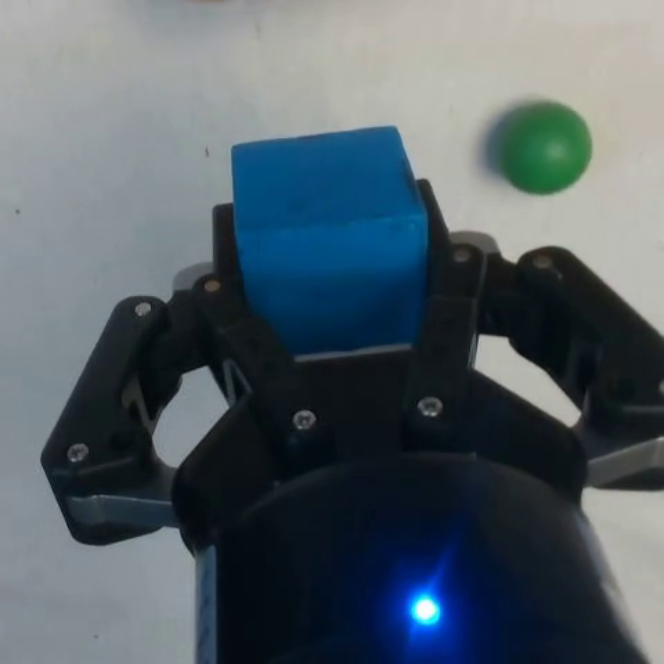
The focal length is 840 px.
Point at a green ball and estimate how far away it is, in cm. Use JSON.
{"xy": [541, 145], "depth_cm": 39.6}
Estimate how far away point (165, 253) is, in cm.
48.2
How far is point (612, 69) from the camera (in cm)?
40.9
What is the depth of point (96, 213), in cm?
46.8
